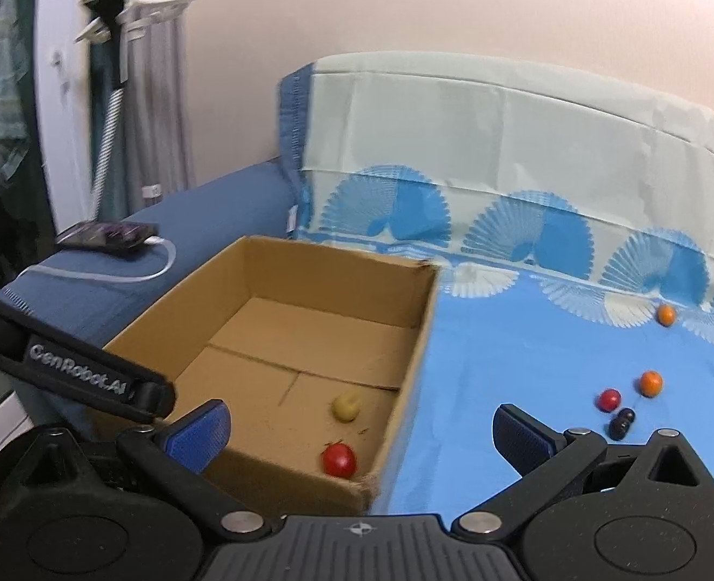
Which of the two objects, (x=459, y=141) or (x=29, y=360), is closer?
(x=29, y=360)

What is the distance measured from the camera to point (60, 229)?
986 mm

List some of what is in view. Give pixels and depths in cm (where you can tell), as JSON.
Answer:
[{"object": "open cardboard box", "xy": [420, 327]}, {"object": "patterned cover", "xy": [528, 153], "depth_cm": 69.9}, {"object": "yellow-green fruit", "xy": [346, 406], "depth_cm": 40.5}, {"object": "red tomato", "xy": [339, 459], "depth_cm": 33.7}, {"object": "white holder", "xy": [155, 6], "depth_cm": 62.8}]

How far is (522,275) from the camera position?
74.3 centimetres

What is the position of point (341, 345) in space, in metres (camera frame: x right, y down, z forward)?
(-0.020, 0.072, 0.524)

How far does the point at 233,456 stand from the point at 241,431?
148mm

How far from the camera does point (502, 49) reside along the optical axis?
2.495 feet

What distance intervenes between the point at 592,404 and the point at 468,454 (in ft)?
0.65

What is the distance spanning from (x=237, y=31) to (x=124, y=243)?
0.82 meters

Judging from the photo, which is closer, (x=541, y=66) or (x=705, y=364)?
(x=705, y=364)

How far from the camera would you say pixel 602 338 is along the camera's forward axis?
574mm

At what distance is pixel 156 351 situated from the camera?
410 mm

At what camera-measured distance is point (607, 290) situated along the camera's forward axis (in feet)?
2.31

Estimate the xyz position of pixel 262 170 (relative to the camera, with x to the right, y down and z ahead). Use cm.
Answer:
(-20.3, -26.1, 83.7)

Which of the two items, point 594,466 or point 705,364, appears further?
point 705,364

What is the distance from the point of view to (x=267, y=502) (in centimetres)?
26.5

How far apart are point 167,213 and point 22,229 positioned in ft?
3.86

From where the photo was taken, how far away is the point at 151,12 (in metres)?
0.64
